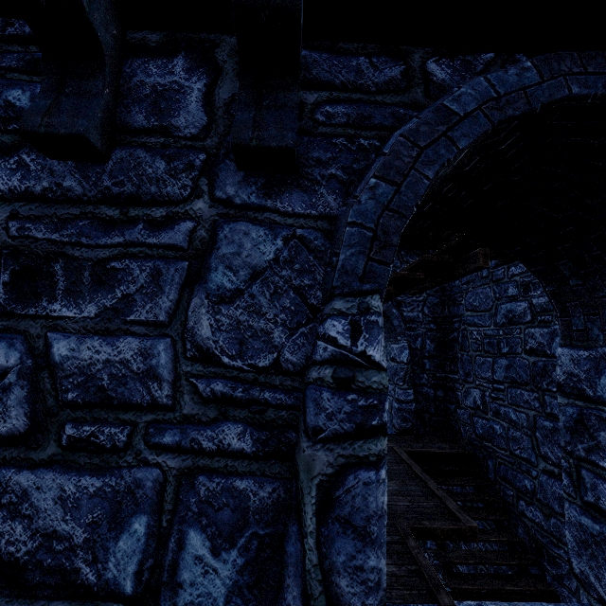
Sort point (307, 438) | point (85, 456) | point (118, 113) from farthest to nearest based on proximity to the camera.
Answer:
point (118, 113) > point (85, 456) > point (307, 438)

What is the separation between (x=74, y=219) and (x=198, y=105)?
2.98ft

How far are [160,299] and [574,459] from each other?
4.62 metres

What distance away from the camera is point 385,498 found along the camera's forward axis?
134 centimetres

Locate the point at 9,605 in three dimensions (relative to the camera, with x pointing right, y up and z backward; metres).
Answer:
(-1.31, -1.36, -1.36)

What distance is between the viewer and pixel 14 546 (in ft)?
4.56

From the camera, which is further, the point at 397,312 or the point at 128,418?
the point at 397,312

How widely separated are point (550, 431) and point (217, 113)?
731 centimetres

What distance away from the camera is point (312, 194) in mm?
1648

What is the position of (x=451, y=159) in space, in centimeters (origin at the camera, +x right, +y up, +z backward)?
(80, 77, -163)

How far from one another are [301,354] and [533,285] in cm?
668

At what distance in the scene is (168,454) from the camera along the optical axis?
1.46m

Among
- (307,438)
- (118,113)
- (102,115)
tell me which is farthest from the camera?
(118,113)

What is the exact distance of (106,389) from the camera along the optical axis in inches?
58.6

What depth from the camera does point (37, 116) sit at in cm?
145

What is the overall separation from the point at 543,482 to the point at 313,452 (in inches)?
272

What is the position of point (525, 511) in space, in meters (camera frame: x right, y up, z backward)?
(4.51, -4.24, -6.16)

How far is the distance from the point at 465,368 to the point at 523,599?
469 centimetres

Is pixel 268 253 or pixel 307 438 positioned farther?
pixel 268 253

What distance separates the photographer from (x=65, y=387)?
148 centimetres

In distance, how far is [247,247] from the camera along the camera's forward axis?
5.25 ft

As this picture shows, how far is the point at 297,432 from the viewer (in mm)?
1493

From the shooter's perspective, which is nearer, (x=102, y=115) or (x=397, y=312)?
(x=102, y=115)
